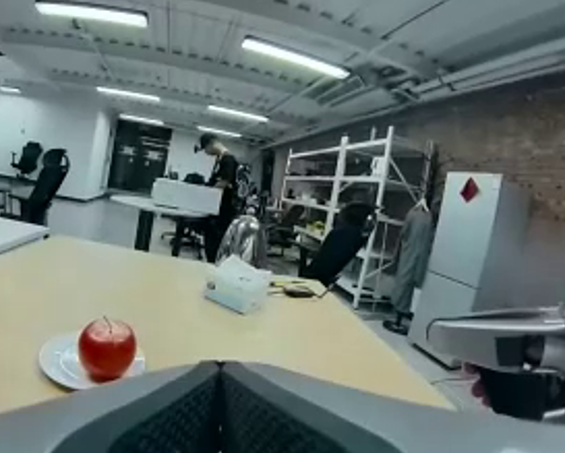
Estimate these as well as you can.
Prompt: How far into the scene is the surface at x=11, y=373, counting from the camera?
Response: 0.285 m

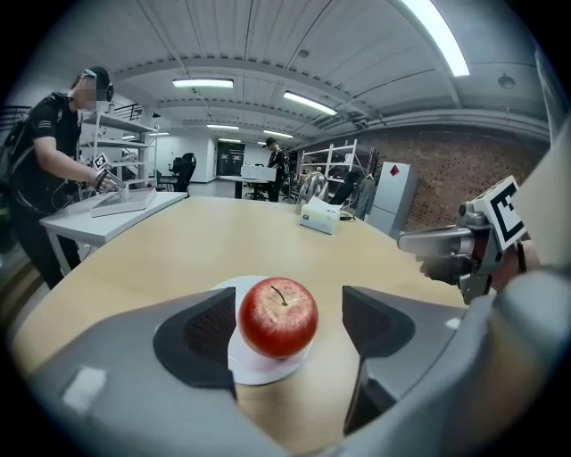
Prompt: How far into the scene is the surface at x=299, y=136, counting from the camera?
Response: 4.670 m

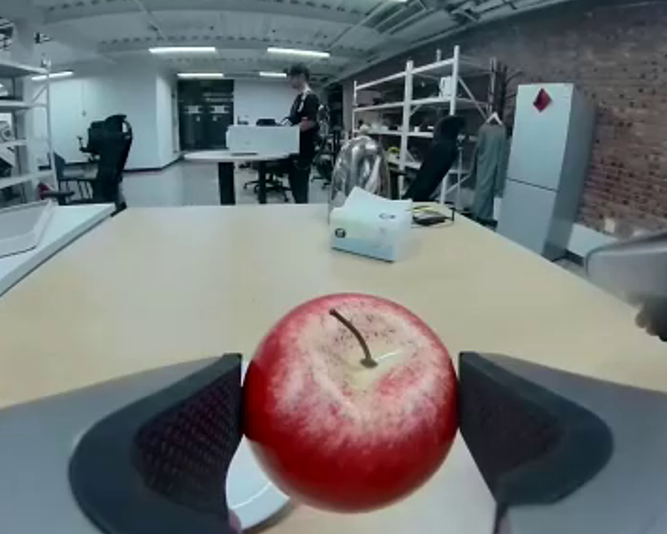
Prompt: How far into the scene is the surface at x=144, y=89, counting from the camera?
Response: 4.280 m

